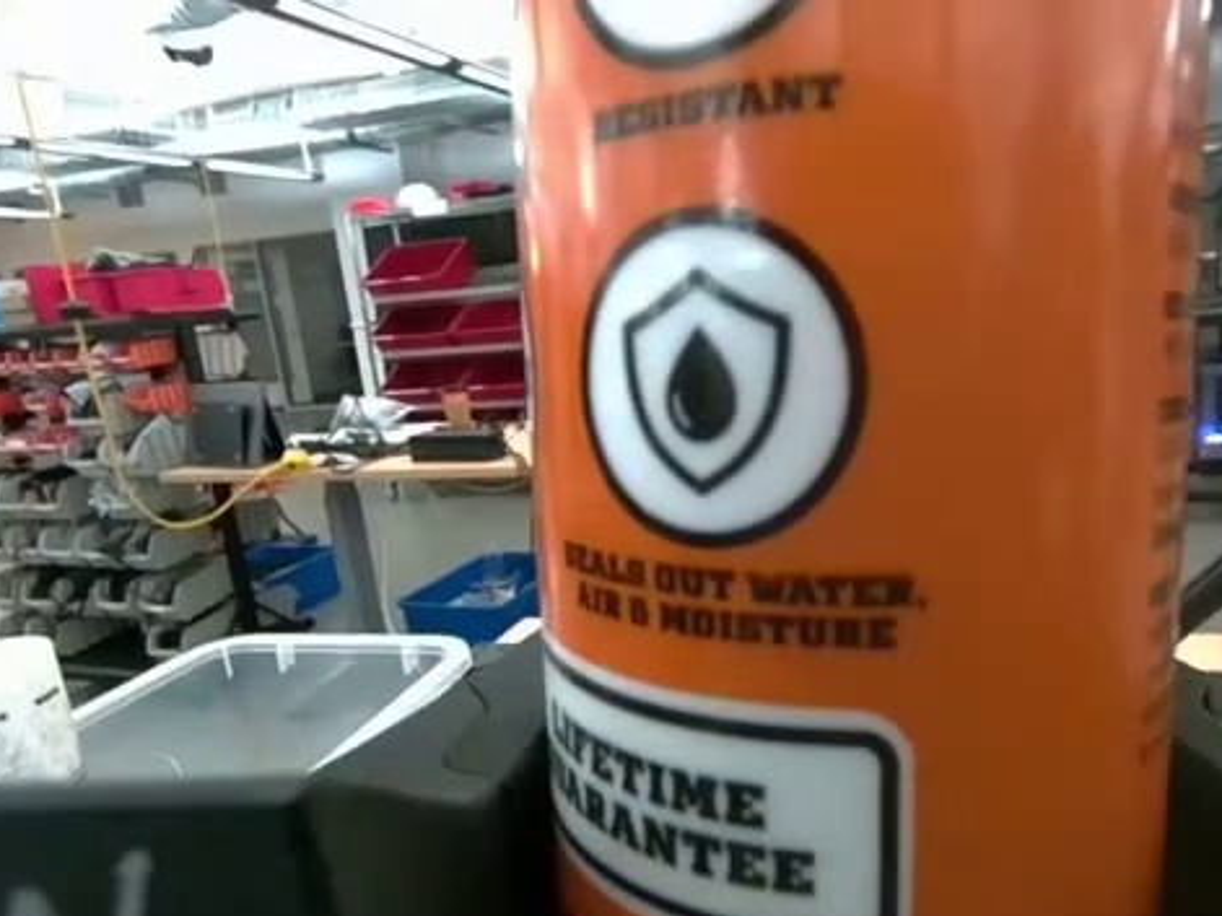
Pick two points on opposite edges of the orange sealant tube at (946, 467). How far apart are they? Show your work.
Actual size: about 4.6 cm
Opposite edges: (540, 467), (1181, 467)
Size in pixels = 1181 - 540 = 641 px
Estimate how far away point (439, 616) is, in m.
2.64
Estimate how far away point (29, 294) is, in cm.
242.5
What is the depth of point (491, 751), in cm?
6.3
